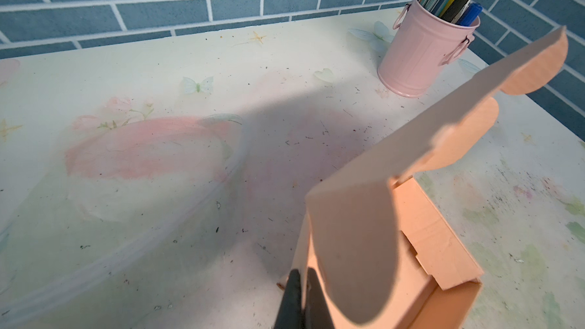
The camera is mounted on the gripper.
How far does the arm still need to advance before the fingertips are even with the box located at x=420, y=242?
Approx. 10 centimetres
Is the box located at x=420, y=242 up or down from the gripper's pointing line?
Down
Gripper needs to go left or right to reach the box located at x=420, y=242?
Right
